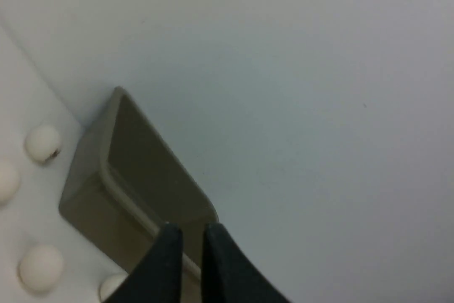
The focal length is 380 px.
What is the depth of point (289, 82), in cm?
55.7
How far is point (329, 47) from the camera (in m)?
0.53
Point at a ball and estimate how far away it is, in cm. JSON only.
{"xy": [42, 262], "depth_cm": 35.1}
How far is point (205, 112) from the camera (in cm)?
58.0
